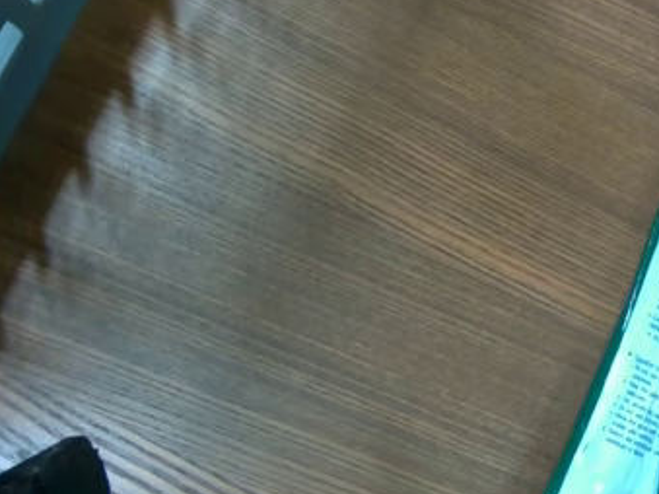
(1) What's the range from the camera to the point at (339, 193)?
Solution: about 0.271 meters
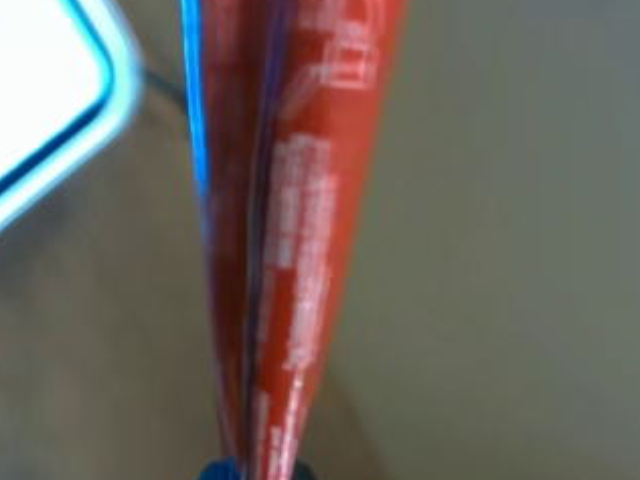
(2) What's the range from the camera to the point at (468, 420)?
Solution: about 0.448 meters
